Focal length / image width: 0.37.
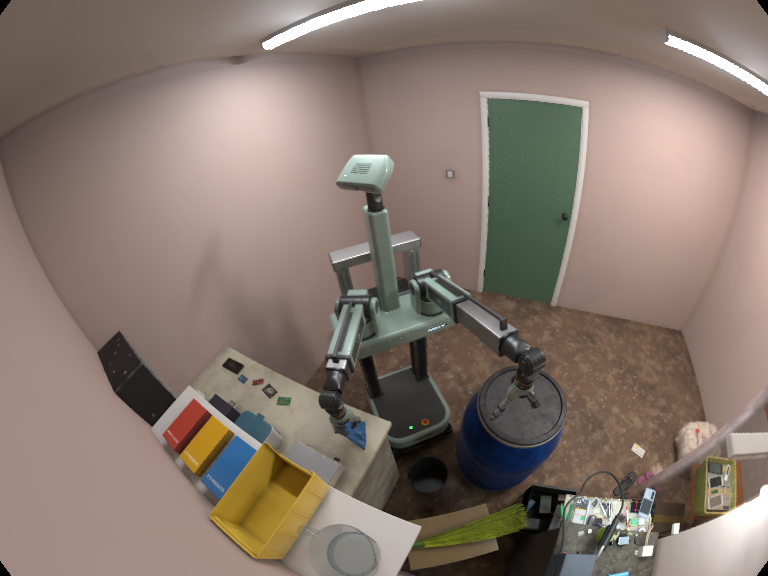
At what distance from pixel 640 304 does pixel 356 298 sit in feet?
9.729

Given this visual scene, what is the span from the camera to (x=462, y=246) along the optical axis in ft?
9.210

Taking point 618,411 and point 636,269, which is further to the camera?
point 636,269

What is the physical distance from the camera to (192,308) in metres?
1.296

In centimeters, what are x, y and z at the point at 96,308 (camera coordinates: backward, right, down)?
(-79.2, -127.3, 9.1)

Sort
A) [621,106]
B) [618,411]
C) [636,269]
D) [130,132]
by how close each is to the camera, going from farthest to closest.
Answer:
[636,269] > [618,411] > [621,106] > [130,132]

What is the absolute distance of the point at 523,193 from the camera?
7.196ft

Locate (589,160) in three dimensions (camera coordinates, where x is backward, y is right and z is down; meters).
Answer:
(-1.725, 1.674, -1.038)

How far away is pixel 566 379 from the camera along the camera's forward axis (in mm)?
1963

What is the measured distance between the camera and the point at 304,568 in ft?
1.258

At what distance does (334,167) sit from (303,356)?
159.0 cm

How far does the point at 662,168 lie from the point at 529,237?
1.475 metres

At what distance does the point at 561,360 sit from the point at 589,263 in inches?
38.14

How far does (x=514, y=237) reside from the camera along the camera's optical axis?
2481 mm

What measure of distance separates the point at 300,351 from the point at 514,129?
2.537 metres

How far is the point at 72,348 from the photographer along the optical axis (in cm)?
45.6

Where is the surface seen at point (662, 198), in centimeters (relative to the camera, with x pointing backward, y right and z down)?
(-150.4, 238.5, -76.6)

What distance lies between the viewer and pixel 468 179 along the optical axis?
92.83 inches

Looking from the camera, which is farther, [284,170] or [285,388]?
[284,170]

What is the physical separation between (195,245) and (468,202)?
2245 mm

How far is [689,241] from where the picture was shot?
1503 mm

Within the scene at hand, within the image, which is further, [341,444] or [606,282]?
[606,282]

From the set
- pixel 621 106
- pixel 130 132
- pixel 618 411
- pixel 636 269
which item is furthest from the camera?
pixel 636 269
